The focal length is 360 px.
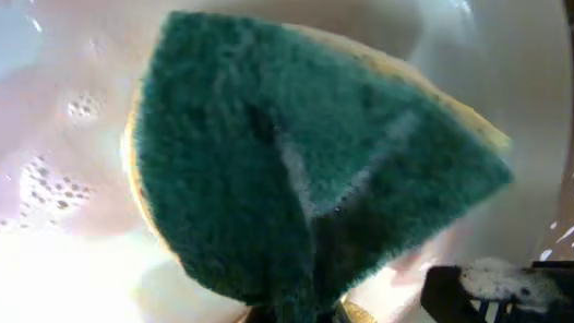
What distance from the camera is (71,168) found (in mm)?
82

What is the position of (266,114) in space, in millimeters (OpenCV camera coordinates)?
(-4, -10, 72)

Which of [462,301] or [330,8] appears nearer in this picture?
[330,8]

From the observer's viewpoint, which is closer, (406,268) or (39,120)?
(39,120)

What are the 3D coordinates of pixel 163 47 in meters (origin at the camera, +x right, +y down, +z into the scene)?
(-0.025, -0.023, 0.073)

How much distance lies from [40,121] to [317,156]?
0.059m

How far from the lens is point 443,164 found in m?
0.075

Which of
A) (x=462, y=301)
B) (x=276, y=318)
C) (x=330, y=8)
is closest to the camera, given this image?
(x=276, y=318)

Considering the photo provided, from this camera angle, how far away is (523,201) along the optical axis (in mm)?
142

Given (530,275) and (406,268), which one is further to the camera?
(406,268)

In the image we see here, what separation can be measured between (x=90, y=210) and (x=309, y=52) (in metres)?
0.064

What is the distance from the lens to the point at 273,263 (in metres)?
0.076

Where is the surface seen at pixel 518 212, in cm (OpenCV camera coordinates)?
(9.7, 2.1, 14.3)

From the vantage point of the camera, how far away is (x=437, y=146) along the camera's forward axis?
7.4 centimetres

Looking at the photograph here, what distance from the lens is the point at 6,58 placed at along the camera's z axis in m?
0.072

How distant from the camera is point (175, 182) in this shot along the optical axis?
0.075 meters

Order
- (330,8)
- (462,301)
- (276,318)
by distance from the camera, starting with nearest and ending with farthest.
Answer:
(276,318) → (330,8) → (462,301)

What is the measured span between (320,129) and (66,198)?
62 millimetres

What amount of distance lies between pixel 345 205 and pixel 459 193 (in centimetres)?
2.5

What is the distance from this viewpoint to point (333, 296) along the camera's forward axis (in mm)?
76

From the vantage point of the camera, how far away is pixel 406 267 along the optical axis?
12.7cm

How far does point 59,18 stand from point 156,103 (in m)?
0.025

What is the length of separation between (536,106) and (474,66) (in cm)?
3.7
